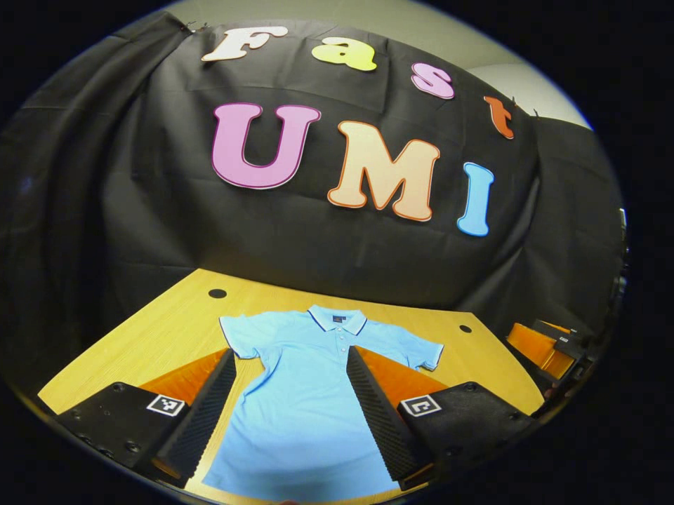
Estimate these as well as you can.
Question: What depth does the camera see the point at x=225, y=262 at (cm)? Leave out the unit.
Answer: 63.9

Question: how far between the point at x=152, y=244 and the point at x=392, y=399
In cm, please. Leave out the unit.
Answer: 78.0

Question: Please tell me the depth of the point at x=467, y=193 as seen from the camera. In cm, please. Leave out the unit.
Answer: 63.0

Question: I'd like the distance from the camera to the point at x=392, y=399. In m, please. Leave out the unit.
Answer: 0.081

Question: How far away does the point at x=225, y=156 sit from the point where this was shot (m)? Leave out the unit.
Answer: 0.528

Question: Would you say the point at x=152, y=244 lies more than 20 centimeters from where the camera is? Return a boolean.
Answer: true

